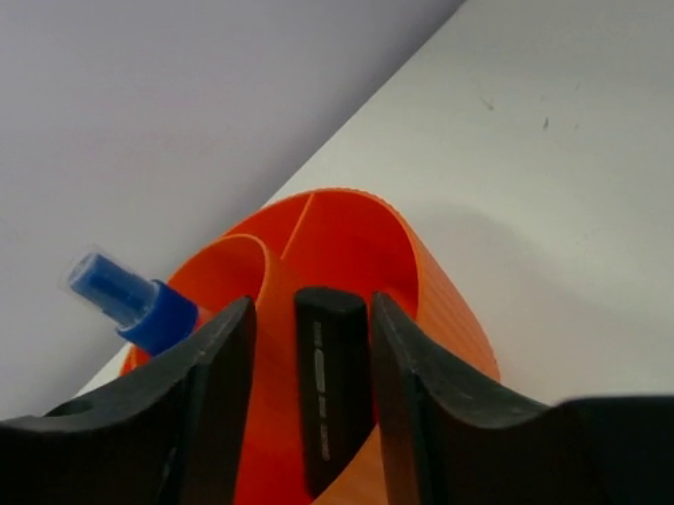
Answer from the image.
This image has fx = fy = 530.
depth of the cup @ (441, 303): 17 cm
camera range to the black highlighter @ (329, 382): 15 cm
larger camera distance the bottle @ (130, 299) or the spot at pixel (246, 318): the bottle @ (130, 299)
